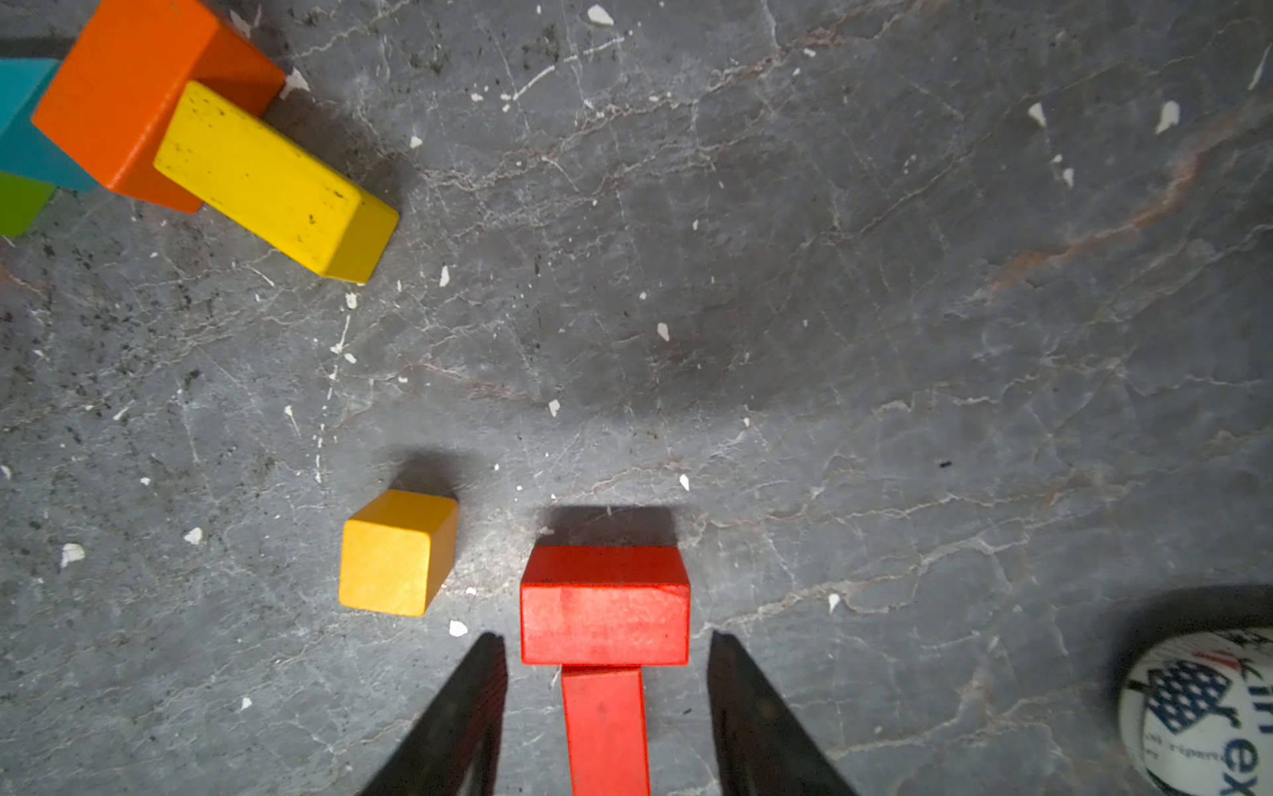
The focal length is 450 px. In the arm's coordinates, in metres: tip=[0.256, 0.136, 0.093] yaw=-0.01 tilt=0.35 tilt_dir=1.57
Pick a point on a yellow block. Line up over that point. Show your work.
Yellow block: at (223, 156)
Spot straight below the gripper: (621, 507)
Error right in the image ≈ -0.121 m
Error up in the image ≈ 0.113 m
Image right, in the arm's axes = (cos(yaw), sin(yaw)) = (cos(-0.01), sin(-0.01)) = (1.000, -0.010)
Image up, in the arm's axes = (-sin(yaw), cos(yaw)) = (0.010, 1.000)
Move = error right * image right + error up * image up = -0.121 * (1.000, -0.010) + 0.113 * (0.010, 1.000) = (-0.120, 0.114) m
Goal = tip + move = (0.256, 0.136) + (-0.120, 0.114) = (0.136, 0.250) m
Length of the move = sqrt((-0.120)^2 + 0.114^2) = 0.166 m
Lined up to begin with (within 0.02 m)? 0.166 >= 0.02, so no
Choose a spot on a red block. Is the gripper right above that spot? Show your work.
Red block: at (603, 694)
Spot straight below the gripper: (621, 507)
Error right in the image ≈ -0.006 m
Error up in the image ≈ -0.056 m
Image right, in the arm's axes = (cos(yaw), sin(yaw)) = (cos(-0.01), sin(-0.01)) = (1.000, -0.010)
Image up, in the arm's axes = (-sin(yaw), cos(yaw)) = (0.010, 1.000)
Move = error right * image right + error up * image up = -0.006 * (1.000, -0.010) + (-0.056) * (0.010, 1.000) = (-0.007, -0.056) m
Goal = tip + move = (0.256, 0.136) + (-0.007, -0.056) = (0.249, 0.080) m
Length of the move = sqrt((-0.007)^2 + (-0.056)^2) = 0.056 m
Lined up (within 0.02 m)? 0.056 >= 0.02, so no
